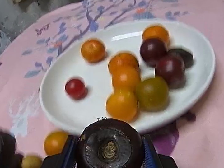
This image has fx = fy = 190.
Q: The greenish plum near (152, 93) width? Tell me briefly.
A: Somewhere near 3.5 cm.
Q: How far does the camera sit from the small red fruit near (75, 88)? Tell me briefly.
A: 26.2 cm.
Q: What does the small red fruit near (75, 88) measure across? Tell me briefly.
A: Approximately 2.9 cm.
